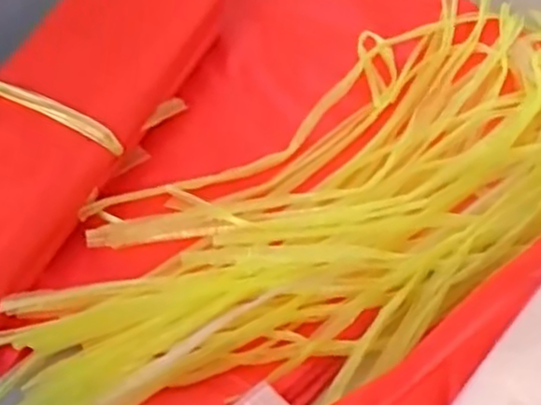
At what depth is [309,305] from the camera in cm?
46.0

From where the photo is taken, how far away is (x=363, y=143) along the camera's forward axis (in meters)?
0.546

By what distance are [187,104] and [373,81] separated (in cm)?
14.5

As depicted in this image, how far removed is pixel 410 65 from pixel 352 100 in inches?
2.32

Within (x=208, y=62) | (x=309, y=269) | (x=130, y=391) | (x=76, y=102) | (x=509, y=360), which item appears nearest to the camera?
(x=509, y=360)

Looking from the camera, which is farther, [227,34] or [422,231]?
[227,34]

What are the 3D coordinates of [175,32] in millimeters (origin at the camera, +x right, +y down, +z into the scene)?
(-77, -137, 602)

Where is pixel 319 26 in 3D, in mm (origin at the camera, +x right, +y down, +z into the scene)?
(42, -150, 632)

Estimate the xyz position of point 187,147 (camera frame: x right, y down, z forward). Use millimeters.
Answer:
(-63, -42, 565)

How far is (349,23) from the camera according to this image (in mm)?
632

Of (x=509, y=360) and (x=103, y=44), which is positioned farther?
(x=103, y=44)

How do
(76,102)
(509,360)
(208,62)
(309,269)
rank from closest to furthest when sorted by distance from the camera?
(509,360) → (309,269) → (76,102) → (208,62)

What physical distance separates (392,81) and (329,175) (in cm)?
10.0

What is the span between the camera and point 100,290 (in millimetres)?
455

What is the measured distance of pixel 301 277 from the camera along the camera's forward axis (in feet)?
1.510

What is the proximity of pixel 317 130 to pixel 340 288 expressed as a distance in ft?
0.479

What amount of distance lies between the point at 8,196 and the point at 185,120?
0.493 ft

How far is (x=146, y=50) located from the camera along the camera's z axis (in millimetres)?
586

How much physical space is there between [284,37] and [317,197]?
0.576ft

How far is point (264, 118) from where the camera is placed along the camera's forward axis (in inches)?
22.99

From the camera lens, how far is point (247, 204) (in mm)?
515

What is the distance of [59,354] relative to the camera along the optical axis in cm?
45.0
